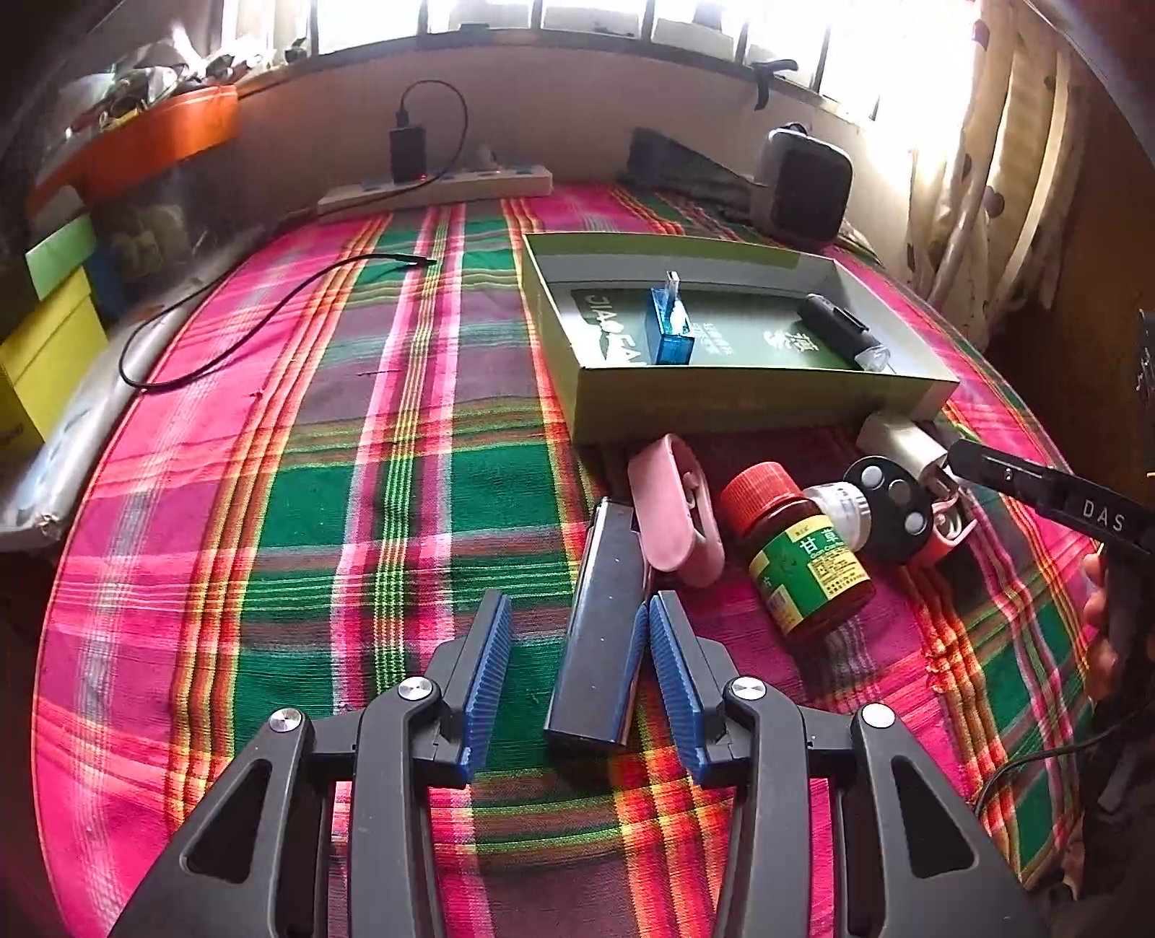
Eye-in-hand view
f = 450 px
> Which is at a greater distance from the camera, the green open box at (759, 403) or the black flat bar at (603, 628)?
the green open box
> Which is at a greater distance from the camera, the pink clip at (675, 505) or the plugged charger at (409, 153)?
the plugged charger
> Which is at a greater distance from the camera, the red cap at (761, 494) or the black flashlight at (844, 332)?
the black flashlight
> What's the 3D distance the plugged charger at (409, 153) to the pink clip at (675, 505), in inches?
18.6 in
